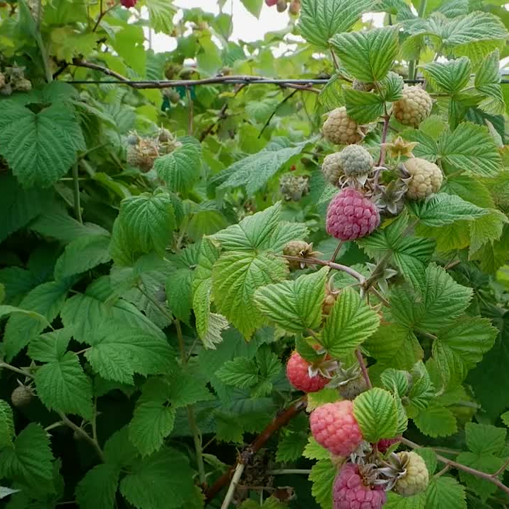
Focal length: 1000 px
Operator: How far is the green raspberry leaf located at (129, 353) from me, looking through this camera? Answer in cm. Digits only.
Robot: 60.2
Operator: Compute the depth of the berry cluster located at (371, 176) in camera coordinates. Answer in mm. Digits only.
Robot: 414
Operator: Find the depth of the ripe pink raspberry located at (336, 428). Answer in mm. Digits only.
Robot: 381
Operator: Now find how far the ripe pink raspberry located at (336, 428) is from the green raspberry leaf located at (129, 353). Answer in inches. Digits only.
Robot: 10.1
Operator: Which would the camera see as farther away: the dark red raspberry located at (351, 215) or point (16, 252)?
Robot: point (16, 252)
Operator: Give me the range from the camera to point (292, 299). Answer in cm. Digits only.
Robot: 39.5
